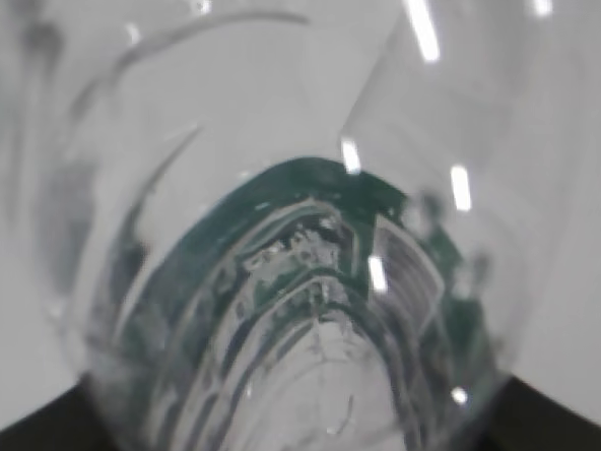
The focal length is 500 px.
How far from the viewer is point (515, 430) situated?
67 mm

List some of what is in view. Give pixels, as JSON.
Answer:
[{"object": "bottle", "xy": [294, 284]}]

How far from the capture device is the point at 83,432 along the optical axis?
0.219ft

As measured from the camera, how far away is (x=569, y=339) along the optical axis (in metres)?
0.32

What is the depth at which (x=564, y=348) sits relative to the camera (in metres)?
0.32

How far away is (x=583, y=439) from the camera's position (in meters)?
0.06

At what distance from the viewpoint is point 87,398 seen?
78mm

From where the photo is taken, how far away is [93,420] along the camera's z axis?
7.0 cm
